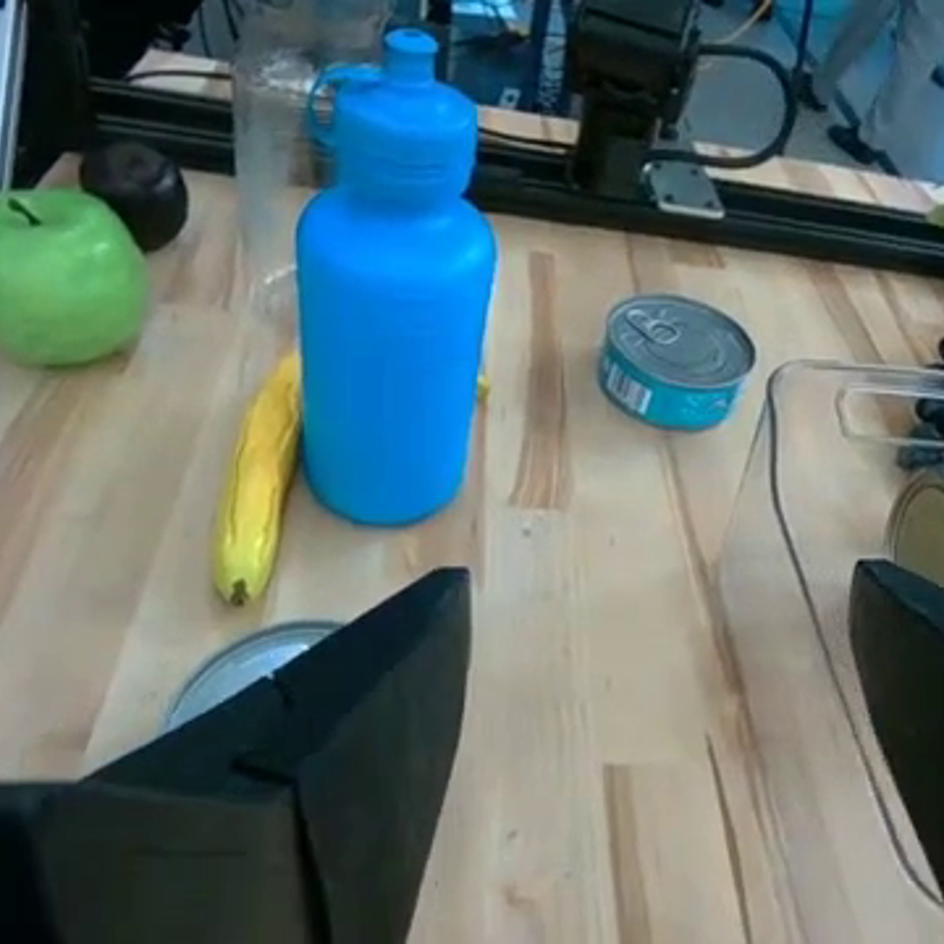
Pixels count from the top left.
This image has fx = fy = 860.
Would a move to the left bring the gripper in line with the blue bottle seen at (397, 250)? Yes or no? Yes.
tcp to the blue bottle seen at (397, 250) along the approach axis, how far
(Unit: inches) The gripper's remaining advance to be level with the blue bottle seen at (397, 250) is 8.0 inches.
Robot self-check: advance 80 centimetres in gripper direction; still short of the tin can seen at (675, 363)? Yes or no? No.
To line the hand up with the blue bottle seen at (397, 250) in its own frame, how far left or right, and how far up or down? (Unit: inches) In the gripper frame, pointing the fingers straight at the blue bottle seen at (397, 250) calls for a shift of 3.2 inches left and 0.9 inches up.
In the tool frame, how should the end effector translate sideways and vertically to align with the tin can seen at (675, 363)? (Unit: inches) To center the tin can seen at (675, 363) on the tool axis, the gripper moves 1.2 inches right and 2.2 inches down.
